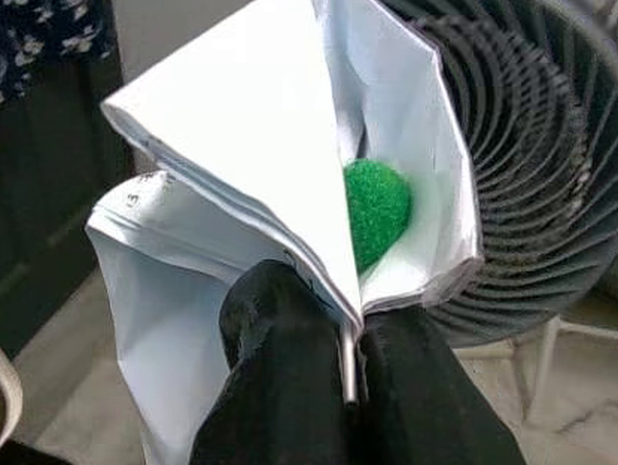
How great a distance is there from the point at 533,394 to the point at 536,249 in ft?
2.392

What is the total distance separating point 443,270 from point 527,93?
31.4 cm

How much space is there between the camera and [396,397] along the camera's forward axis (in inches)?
2.57

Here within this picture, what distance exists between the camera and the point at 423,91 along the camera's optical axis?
0.110 m

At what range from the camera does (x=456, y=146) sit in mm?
102

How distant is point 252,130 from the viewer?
9.0 cm

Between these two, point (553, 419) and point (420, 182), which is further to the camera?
point (553, 419)

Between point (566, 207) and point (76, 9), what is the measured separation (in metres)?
0.943

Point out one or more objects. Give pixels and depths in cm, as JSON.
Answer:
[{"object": "crumpled white paper wrapper", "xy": [268, 143], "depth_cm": 8.9}]

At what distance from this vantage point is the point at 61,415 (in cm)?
101.7

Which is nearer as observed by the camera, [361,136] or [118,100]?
[118,100]

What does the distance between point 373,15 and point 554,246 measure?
31.3 cm

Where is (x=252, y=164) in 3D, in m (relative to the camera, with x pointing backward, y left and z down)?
(-0.085, 0.008, -0.009)

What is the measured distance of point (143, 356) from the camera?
12.1 cm

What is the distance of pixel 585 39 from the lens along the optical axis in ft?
1.156

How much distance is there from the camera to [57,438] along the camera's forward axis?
38.49 inches

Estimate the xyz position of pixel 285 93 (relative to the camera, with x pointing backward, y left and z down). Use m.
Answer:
(-0.097, 0.004, -0.022)

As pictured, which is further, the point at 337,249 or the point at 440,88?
the point at 440,88
